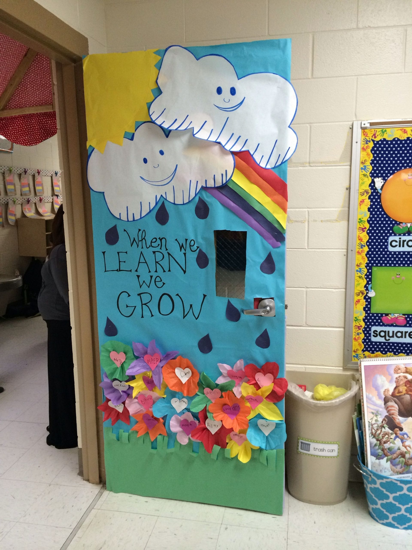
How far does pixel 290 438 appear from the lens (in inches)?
82.9

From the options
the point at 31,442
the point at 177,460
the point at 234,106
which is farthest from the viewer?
the point at 31,442

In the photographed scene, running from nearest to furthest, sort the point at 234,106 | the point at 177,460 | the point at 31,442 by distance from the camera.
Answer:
the point at 234,106 → the point at 177,460 → the point at 31,442

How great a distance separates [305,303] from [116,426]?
109 cm

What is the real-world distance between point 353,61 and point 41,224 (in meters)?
4.46

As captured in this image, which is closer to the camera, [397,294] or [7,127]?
[397,294]

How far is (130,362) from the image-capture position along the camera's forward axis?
2.04m

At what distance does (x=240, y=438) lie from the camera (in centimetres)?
195

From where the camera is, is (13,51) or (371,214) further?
(13,51)

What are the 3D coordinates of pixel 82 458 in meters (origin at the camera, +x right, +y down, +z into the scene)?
(-0.65, 0.97, 2.32)

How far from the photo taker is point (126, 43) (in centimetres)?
209

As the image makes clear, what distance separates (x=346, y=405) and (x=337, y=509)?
504mm

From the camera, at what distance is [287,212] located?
2.10m

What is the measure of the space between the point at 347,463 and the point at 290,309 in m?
0.77

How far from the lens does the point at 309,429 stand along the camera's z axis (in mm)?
2020

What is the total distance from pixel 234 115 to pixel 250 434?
4.46 feet

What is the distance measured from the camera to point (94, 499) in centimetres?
215

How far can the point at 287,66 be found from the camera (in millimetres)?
1716

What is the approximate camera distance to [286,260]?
6.86 feet

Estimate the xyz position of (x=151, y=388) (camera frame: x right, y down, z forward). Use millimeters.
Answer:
(-253, 524, 2029)

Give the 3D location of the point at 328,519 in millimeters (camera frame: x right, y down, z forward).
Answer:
(553, 1101, 1982)

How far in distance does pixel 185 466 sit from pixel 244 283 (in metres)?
0.92

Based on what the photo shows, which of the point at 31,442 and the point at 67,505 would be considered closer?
the point at 67,505
